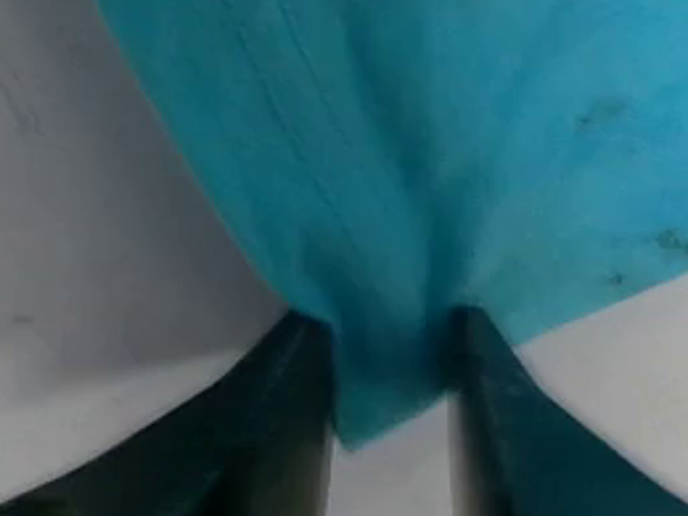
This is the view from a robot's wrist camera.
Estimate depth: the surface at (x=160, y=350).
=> about 14.9 centimeters
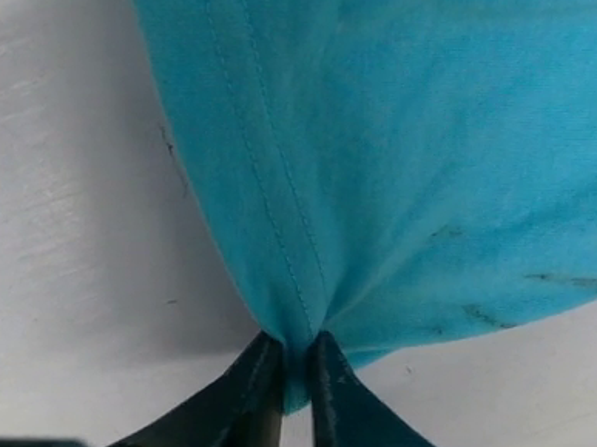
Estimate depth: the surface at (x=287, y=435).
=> about 16.9 centimeters
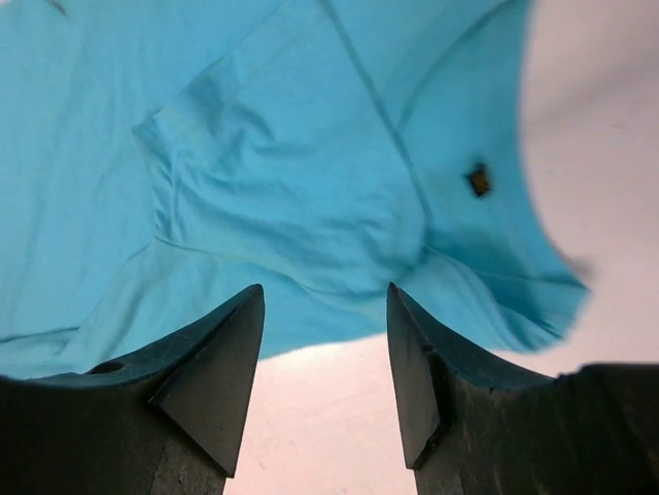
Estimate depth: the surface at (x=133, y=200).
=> about 29.7 centimeters
